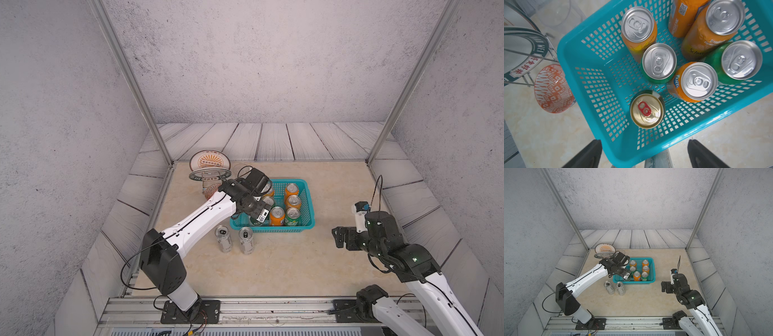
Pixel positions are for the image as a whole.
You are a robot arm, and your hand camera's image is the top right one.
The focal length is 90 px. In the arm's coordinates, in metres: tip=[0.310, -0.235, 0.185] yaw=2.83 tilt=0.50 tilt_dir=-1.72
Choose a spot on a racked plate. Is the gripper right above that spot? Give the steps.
Racked plate: at (537, 48)
Going straight down, the gripper lands at: (645, 122)
Offset right in the picture ≈ -0.265 m
Offset up in the picture ≈ 0.149 m
Picture right, in the arm's axes = (cos(yaw), sin(yaw)) = (cos(2.83), sin(2.83)) = (-0.952, 0.307)
Picture up, in the arm's axes = (-sin(yaw), cos(yaw)) = (-0.307, -0.952)
Move = offset right × picture right + offset up × picture up = -0.265 × (-0.952, 0.307) + 0.149 × (-0.307, -0.952) = (0.207, -0.223) m
New position = tip + move = (0.310, -0.235) + (0.207, -0.223) = (0.517, -0.458) m
Distance to move = √(0.207² + (-0.223)²) = 0.304 m
Lined up (within 0.02 m)? 0.304 ≥ 0.02, so no
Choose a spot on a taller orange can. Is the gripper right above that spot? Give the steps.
Taller orange can: at (708, 33)
Going straight down, the gripper lands at: (645, 122)
Offset right in the picture ≈ 0.098 m
Offset up in the picture ≈ 0.132 m
Picture right, in the arm's axes = (cos(yaw), sin(yaw)) = (cos(2.83), sin(2.83)) = (-0.952, 0.307)
Picture up, in the arm's axes = (-sin(yaw), cos(yaw)) = (-0.307, -0.952)
Move = offset right × picture right + offset up × picture up = 0.098 × (-0.952, 0.307) + 0.132 × (-0.307, -0.952) = (-0.134, -0.096) m
New position = tip + move = (0.310, -0.235) + (-0.134, -0.096) = (0.176, -0.331) m
Distance to move = √((-0.134)² + (-0.096)²) = 0.165 m
Lined up (within 0.02 m)? 0.165 ≥ 0.02, so no
